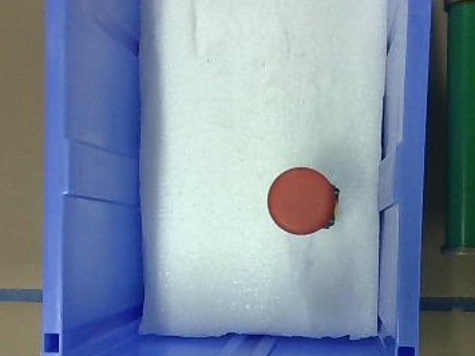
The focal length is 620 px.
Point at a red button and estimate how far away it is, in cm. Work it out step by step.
Location: (303, 197)
Endpoints: (268, 196), (334, 205)
Size in pixels = sqrt((334 - 268)**2 + (205 - 196)**2) = 67 px
Real size ~ 3.8 cm
Distance from the camera = focal length * real size / size in pixels = 620 * 3.8 / 67 = 35.2 cm
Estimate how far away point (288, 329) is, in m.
0.430
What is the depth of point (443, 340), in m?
0.454
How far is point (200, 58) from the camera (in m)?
0.430
